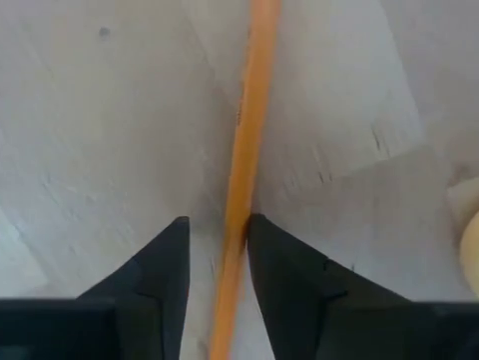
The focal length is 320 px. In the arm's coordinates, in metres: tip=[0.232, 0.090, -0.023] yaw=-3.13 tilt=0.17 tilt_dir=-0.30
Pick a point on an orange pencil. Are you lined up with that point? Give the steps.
Orange pencil: pixel (244, 150)
Going straight down, the gripper lands at: (225, 234)
Error right in the image: about 0.005 m
Error up in the image: about 0.031 m
Image right, in the arm's axes = (cos(yaw), sin(yaw)) = (cos(-3.13), sin(-3.13)) = (-1.000, -0.012)
Image up, in the arm's axes = (-sin(yaw), cos(yaw)) = (0.012, -1.000)
Move = error right * image right + error up * image up = 0.005 * (-1.000, -0.012) + 0.031 * (0.012, -1.000) = (-0.005, -0.031) m
Target = tip + move = (0.232, 0.090) + (-0.005, -0.031) = (0.227, 0.059) m
Distance to move = sqrt((-0.005)^2 + (-0.031)^2) = 0.031 m
Lined up (within 0.02 m)? 0.031 >= 0.02, so no
